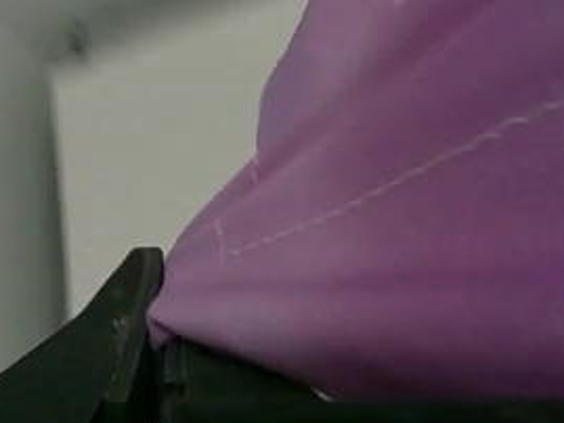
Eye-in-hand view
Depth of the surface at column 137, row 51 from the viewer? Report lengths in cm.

67.0 centimeters

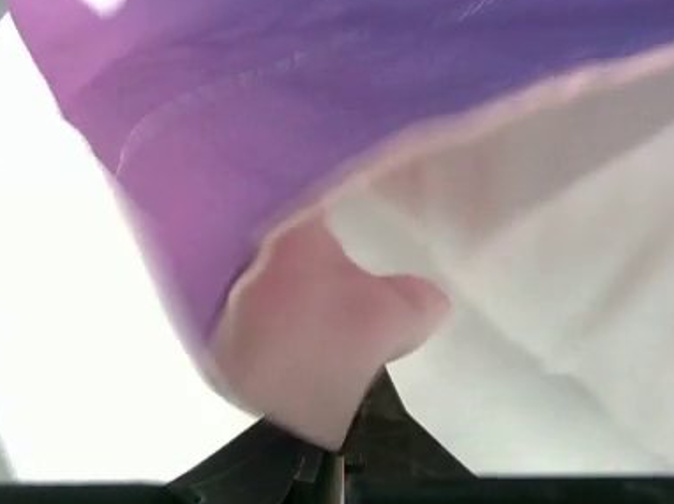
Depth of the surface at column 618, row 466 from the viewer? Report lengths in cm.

25.5 centimeters

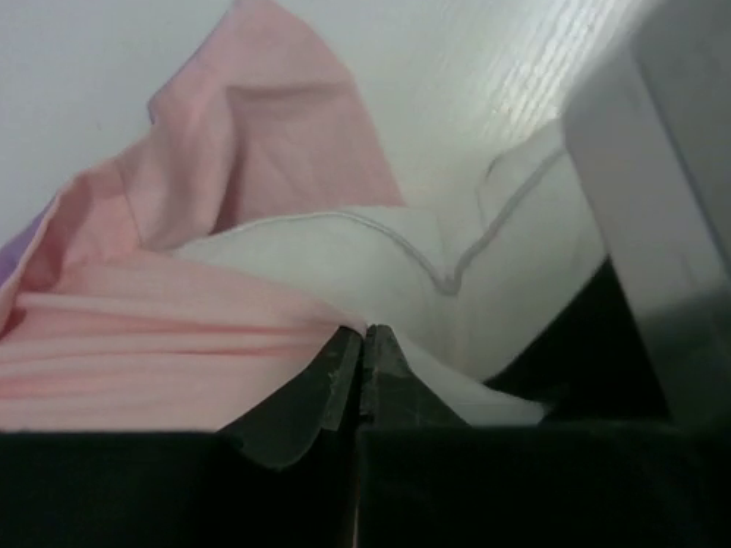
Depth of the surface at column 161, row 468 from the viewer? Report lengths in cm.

3.3 centimeters

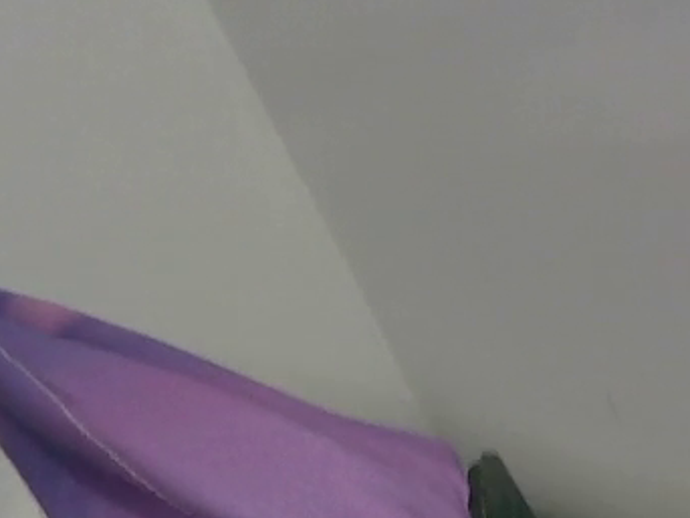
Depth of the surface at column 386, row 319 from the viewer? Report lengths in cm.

96.6 centimeters

